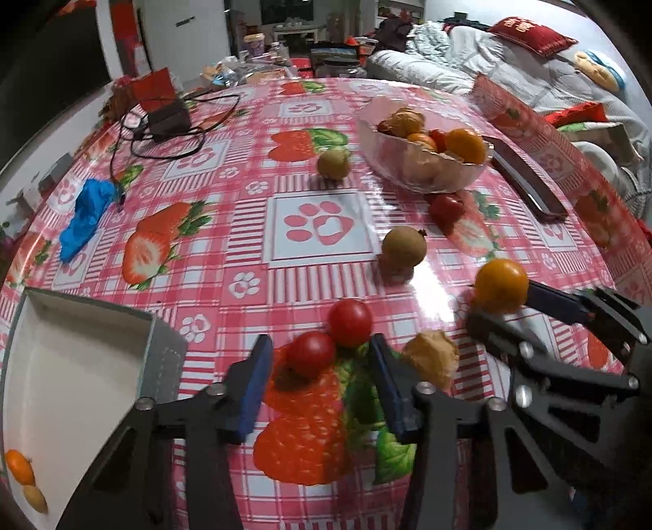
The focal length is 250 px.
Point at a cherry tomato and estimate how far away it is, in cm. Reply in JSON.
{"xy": [349, 317], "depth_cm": 11.2}
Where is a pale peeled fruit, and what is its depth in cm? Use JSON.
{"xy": [333, 166], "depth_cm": 17.8}
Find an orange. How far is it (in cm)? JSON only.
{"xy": [501, 280], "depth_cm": 11.1}
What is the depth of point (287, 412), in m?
0.106
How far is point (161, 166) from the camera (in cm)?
22.8
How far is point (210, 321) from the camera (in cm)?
13.1
